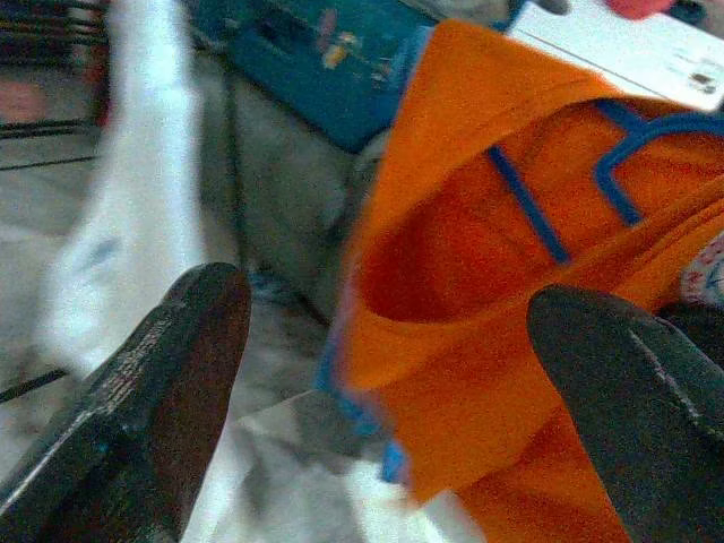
What's the depth to the spot at pixel (514, 189)?
[1] 19.6 cm
[2] 31.0 cm
[2] 31.0 cm
Tell me the distance from the viewpoint to the spot at pixel (173, 398).
[1] 10.3 cm
[2] 2.5 cm
[3] 4.0 cm
[4] 6.4 cm
[4] 6.4 cm
From the camera, how far is the spot at pixel (639, 500)?
[1] 3.4 cm
[2] 6.9 cm
[2] 6.9 cm
Judging from the image, how far is the spot at pixel (347, 496) from the spot at pixel (639, 500)?
[1] 44.2 cm
[2] 83.8 cm
[2] 83.8 cm
